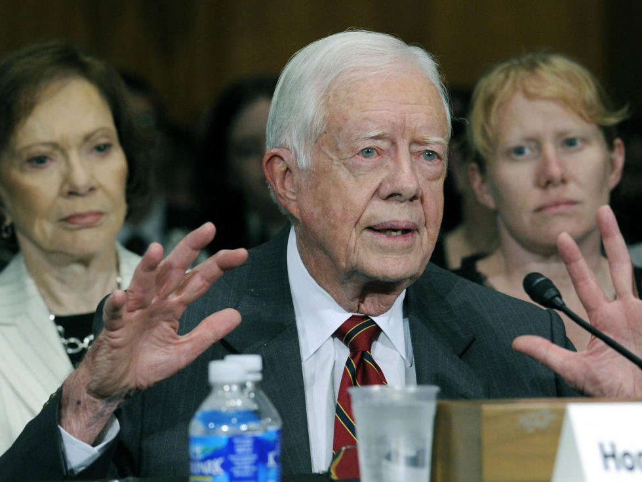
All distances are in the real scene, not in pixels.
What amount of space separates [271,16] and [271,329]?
709 cm

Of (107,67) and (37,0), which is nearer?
(107,67)

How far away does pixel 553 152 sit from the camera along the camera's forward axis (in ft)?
17.6

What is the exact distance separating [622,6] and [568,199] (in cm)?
550

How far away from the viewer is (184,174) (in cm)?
997

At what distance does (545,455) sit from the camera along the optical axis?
254 cm

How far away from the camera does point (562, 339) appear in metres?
4.18

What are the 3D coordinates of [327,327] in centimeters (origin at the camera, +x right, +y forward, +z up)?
(1, 393, -17)

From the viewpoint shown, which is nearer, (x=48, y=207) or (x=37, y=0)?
(x=48, y=207)

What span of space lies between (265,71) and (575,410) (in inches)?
335

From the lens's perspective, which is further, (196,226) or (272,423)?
(196,226)

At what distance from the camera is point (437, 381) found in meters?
3.86

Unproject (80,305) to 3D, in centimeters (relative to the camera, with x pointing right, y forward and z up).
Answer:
(-68, 551, -18)

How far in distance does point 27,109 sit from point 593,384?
95.9 inches

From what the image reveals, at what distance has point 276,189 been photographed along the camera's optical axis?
423cm

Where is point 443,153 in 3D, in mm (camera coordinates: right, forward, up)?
(258, 4092, 184)

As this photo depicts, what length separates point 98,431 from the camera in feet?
11.1

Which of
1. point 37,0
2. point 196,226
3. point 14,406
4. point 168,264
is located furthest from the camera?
point 37,0

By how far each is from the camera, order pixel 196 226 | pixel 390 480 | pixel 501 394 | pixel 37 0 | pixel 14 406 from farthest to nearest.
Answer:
pixel 37 0 > pixel 196 226 > pixel 14 406 > pixel 501 394 > pixel 390 480

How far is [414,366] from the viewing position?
3921mm

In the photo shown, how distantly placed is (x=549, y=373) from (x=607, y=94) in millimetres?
1946

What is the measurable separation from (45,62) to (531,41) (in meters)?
5.41

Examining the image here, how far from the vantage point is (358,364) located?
12.3 feet
